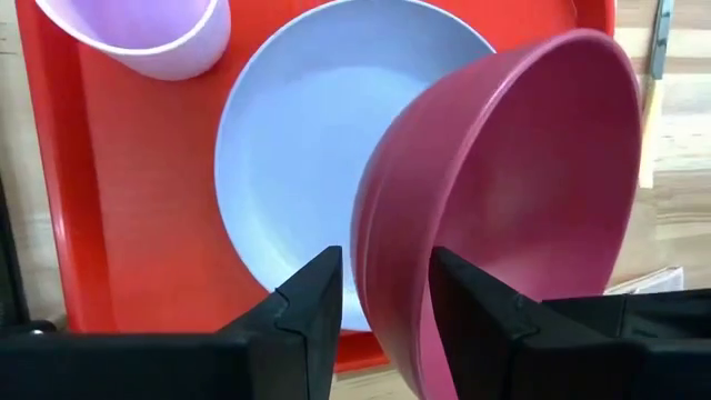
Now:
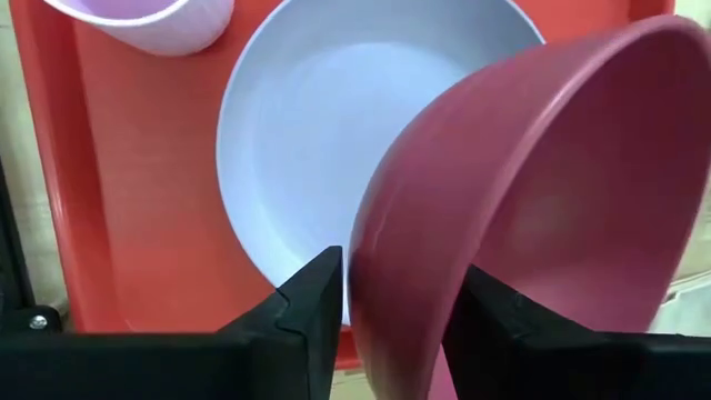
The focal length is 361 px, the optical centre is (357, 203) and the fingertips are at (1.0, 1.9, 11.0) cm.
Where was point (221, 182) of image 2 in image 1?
[220, 195]
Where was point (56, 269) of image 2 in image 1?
[53, 285]
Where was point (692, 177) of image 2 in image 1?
[624, 165]
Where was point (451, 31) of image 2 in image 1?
[418, 52]
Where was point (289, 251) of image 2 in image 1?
[281, 259]
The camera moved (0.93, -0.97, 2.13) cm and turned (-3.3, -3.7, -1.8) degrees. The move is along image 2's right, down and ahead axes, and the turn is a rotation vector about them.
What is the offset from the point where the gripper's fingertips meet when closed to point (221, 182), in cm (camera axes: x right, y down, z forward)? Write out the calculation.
Match in image 1: (220, 195)
Lens distortion: small
Without the rotation = (220, 195) rotated by (3.3, 3.7, 1.8) degrees = (246, 171)
Shift in x = 246 - 221 = 25 px
Pixels from centre = 246 - 357 = -111 px
Depth = (focal length × move right - pixels from centre × move ahead) / shift = (361 × 0.93 - (-111) × 2.13) / 25 = (335.73 - (-236.43)) / 25 = 572.16 / 25 = 22.9 cm
Right of the camera = (x - centre x) × depth / focal length = (221 - 357) × 22.9 / 361 = -8.6 cm
Down from the camera = (y - centre y) × depth / focal length = (182 - 203) × 22.9 / 361 = -1.3 cm
Offset = (right, down, depth) - fingertips = (-8.6, -1.3, 22.9) - (1.0, 1.9, 11.0) = (-9.6, -3.2, 11.9) cm
Between the fingers? no
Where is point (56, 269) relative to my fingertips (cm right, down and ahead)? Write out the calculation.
Match in image 1: (53, 285)
Lens distortion: small
Without the rotation = (53, 285) rotated by (3.3, 3.7, 1.8) degrees = (92, 251)
Shift in x = 92 - 56 = 36 px
Pixels from centre = 92 - 357 = -265 px
Depth = (focal length × move right - pixels from centre × move ahead) / shift = (361 × 0.93 - (-265) × 2.13) / 36 = (335.73 - (-564.45)) / 36 = 900.18 / 36 = 25.0 cm
Right of the camera ≈ -21.2 cm
Down from the camera ≈ 4.7 cm
Offset = (right, down, depth) - fingertips = (-21.2, 4.7, 25.0) - (1.0, 1.9, 11.0) = (-22.2, 2.8, 14.0) cm
Between the fingers? no
